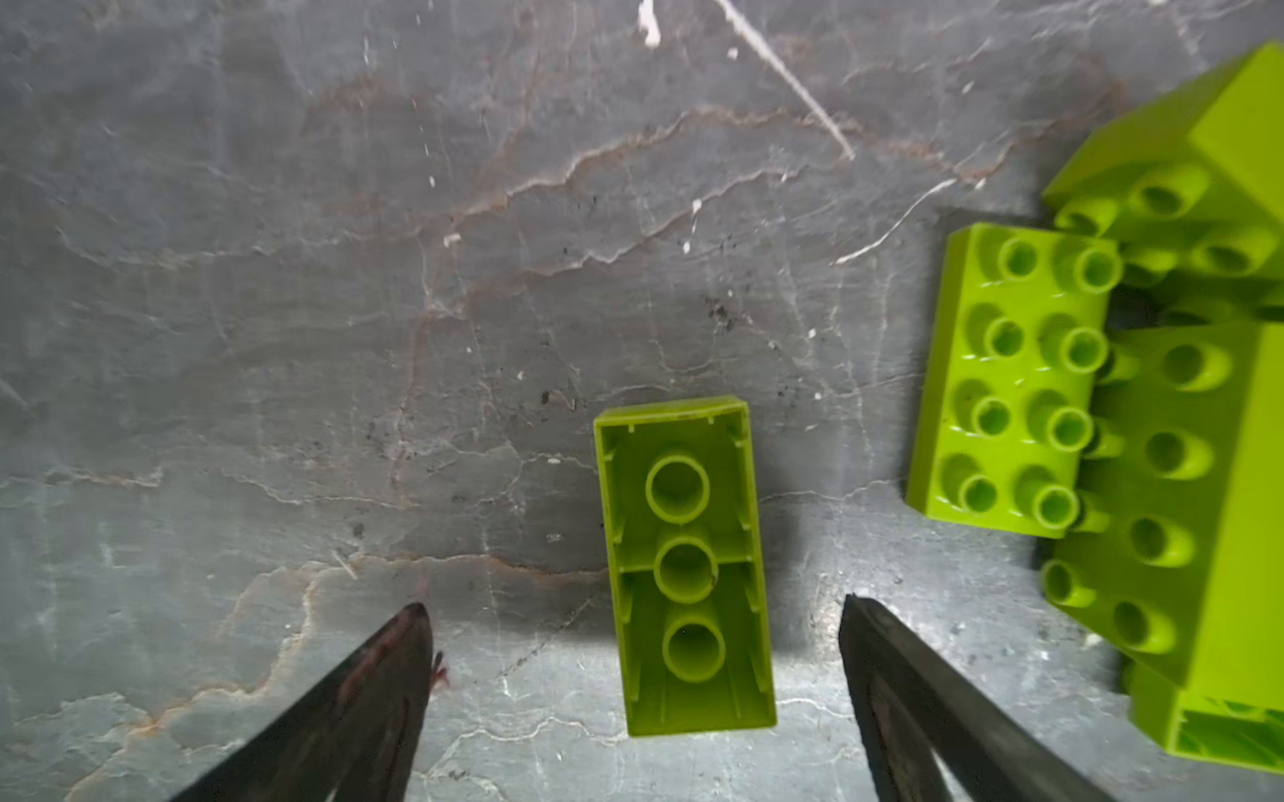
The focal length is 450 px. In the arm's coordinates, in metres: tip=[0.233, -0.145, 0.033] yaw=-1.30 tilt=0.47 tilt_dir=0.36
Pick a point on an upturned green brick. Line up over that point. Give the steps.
Upturned green brick: at (684, 569)
Spot straight below the gripper: (638, 634)
Gap right in the image ≈ 0.010 m
Gap up in the image ≈ 0.013 m
Image right, in the arm's axes = (cos(yaw), sin(yaw)) = (cos(-1.30), sin(-1.30)) = (0.267, -0.964)
Image up, in the arm's axes = (-sin(yaw), cos(yaw)) = (0.964, 0.267)
Move = gap right × image right + gap up × image up = 0.010 × (0.267, -0.964) + 0.013 × (0.964, 0.267) = (0.015, -0.006) m
Target = tip + move = (0.233, -0.145) + (0.015, -0.006) = (0.248, -0.151) m
Length of the move = √(0.015² + (-0.006)²) = 0.016 m
Lined up before moving (within 0.02 m)? 0.016 < 0.02, so yes
